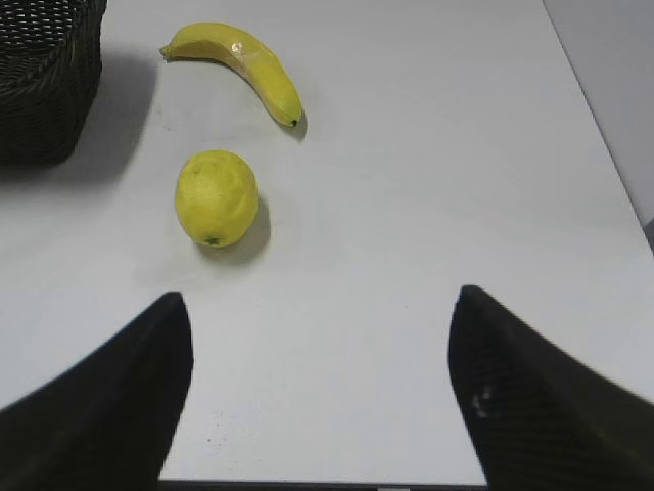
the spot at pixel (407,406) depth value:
32.5 cm
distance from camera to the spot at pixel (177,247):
40.3 cm
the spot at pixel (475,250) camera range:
39.4 cm
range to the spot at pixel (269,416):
32.4 cm
